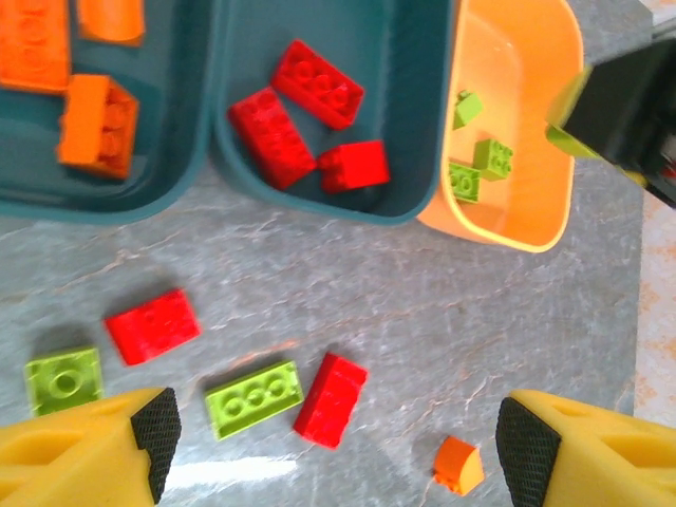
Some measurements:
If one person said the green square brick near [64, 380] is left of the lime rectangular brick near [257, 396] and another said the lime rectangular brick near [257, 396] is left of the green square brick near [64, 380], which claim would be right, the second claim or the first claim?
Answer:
the first claim
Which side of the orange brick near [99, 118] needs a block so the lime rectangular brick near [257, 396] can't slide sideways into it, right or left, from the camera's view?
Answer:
right
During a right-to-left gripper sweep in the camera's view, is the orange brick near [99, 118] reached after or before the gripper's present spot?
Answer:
after
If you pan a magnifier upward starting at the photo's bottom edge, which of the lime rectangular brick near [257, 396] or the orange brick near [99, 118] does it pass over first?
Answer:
the lime rectangular brick
